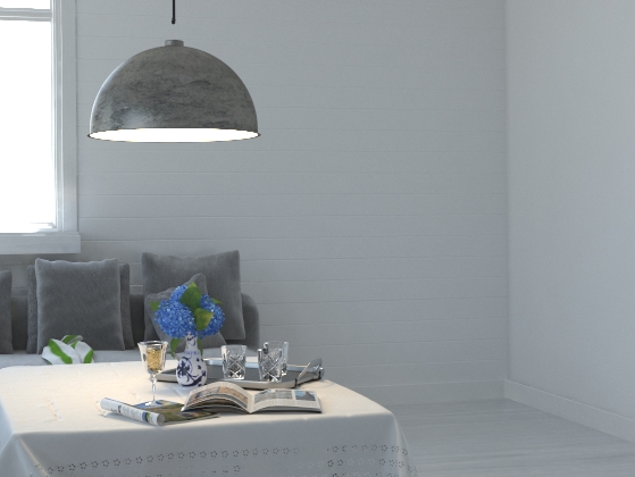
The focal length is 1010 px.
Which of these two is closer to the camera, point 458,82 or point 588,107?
point 588,107

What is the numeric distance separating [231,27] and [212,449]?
14.4 feet

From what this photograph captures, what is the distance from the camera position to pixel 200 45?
262 inches

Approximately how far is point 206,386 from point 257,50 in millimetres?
3929

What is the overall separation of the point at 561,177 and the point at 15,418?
4.54 metres

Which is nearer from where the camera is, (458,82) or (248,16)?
(248,16)

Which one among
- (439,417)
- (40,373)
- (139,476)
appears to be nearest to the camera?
(139,476)

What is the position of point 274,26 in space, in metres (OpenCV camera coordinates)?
(-0.29, -1.44, 6.82)

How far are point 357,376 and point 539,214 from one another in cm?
165

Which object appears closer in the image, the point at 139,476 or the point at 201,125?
the point at 139,476

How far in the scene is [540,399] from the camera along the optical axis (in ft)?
22.7

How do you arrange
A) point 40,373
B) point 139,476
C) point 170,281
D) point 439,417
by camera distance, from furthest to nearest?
point 439,417, point 170,281, point 40,373, point 139,476

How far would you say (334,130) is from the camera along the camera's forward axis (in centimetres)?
696

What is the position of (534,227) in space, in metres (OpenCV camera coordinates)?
(1.46, -0.08, 6.99)

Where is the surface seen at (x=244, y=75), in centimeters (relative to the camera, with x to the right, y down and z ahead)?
(-49, -110, 676)

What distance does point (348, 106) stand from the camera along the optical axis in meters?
6.99

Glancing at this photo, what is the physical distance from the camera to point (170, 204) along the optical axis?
6620 millimetres

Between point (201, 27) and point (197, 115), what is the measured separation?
3.64 meters

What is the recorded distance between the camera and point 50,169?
6.45 metres

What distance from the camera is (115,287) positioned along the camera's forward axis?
5.92 m

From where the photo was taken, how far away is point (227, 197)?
6737 millimetres

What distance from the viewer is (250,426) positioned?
2882 millimetres

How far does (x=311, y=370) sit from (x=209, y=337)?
2.12 m
